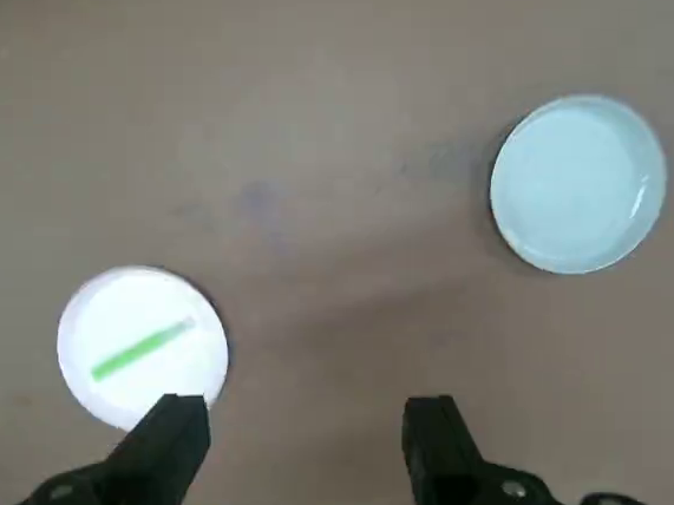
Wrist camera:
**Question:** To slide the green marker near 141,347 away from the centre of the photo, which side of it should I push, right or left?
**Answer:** right

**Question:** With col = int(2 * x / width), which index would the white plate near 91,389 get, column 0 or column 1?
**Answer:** column 0

